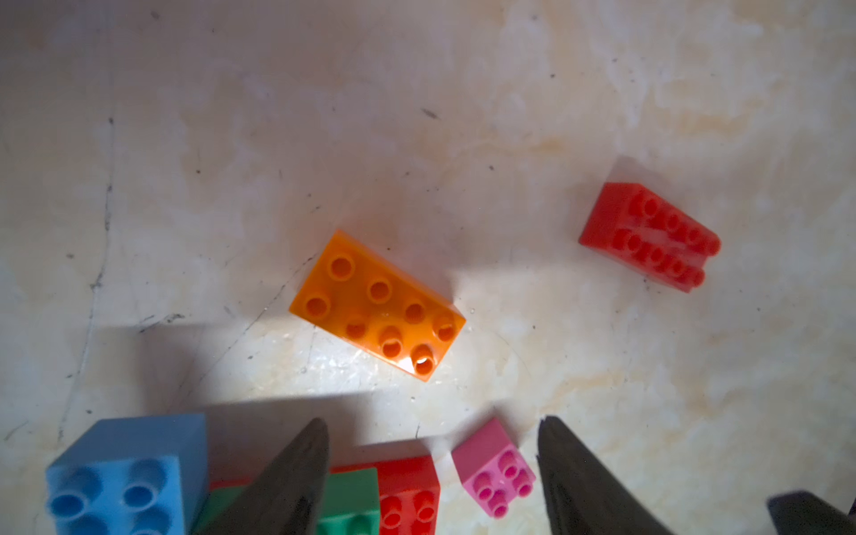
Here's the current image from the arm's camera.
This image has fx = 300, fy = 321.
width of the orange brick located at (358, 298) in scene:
32 mm
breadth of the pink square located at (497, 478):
32 mm
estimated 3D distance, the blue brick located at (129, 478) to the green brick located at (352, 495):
72 mm
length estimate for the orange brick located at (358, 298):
62 mm
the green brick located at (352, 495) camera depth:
123 mm
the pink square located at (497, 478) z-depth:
154 mm
